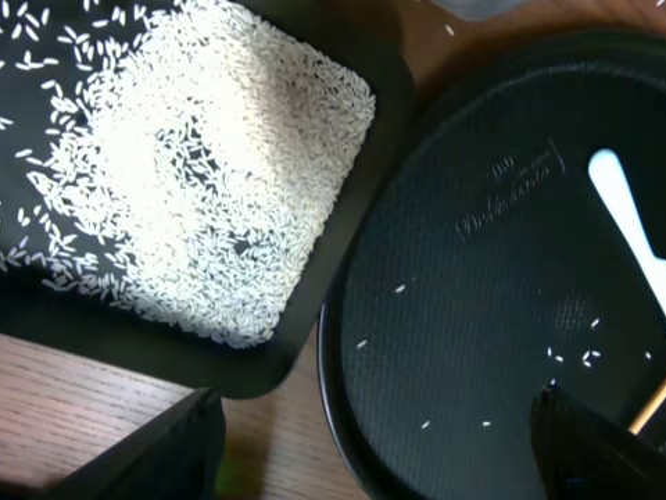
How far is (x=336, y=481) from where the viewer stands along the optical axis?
30.0 cm

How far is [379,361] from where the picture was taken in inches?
11.07

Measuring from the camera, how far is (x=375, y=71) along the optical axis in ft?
0.792

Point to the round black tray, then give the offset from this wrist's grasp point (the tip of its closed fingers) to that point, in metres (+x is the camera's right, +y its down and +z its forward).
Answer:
(487, 279), offset (0.090, -0.015, 0.186)

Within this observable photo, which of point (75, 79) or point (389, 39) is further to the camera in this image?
point (389, 39)

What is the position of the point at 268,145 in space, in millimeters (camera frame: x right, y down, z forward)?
(-33, -55, 242)

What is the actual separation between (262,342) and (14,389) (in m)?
0.131

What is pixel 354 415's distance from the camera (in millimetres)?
286

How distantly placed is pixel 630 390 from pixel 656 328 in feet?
0.172

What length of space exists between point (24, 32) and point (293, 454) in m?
0.265

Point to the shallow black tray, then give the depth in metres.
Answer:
(350, 264), 0.263 metres

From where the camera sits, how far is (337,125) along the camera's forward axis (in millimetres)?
245

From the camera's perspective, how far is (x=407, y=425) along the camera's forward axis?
0.967 ft

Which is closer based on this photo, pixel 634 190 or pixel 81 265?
pixel 81 265

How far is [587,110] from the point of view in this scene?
266mm

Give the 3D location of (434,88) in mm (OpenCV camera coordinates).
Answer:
(59, -93, 255)

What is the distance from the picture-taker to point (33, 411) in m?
0.261

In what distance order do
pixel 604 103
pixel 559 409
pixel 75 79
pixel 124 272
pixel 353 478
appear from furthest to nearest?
pixel 353 478
pixel 604 103
pixel 124 272
pixel 75 79
pixel 559 409

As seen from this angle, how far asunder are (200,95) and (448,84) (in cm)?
13.6
